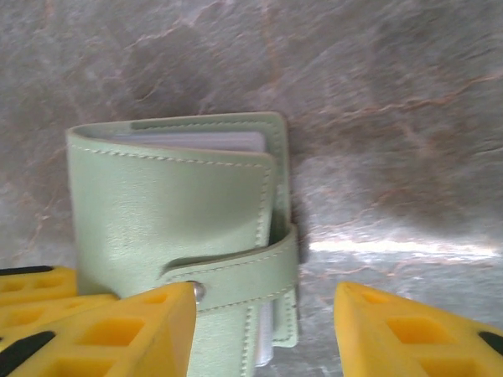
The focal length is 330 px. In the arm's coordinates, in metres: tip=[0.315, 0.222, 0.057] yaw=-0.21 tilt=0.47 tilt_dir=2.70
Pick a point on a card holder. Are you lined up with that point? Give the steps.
Card holder: at (165, 214)
Spot straight below the gripper: (299, 247)
Gap right in the image: about -0.036 m
Gap up in the image: about 0.017 m
Image right, in the arm's axes = (cos(yaw), sin(yaw)) = (cos(-0.21), sin(-0.21)) = (0.978, -0.208)
Image up, in the arm's axes = (-sin(yaw), cos(yaw)) = (0.208, 0.978)
Move = gap right * image right + gap up * image up = -0.036 * (0.978, -0.208) + 0.017 * (0.208, 0.978) = (-0.032, 0.024) m
Goal = tip + move = (0.315, 0.222) + (-0.032, 0.024) = (0.283, 0.246) m
Length of the move = sqrt((-0.032)^2 + 0.024^2) = 0.040 m
Lined up (within 0.02 m)? 0.040 >= 0.02, so no
